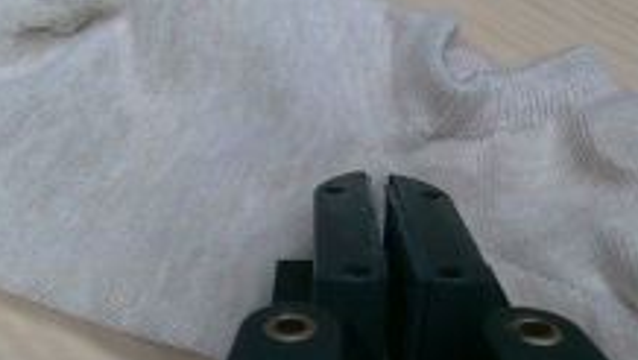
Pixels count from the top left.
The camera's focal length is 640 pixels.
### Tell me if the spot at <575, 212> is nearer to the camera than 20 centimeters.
yes

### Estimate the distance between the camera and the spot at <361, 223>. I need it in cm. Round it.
~9 centimeters

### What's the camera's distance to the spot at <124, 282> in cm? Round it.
~9 centimeters

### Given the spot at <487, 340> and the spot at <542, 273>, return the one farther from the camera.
the spot at <542, 273>

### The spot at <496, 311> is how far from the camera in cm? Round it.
~7 centimeters

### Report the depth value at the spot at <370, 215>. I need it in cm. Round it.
~9 centimeters

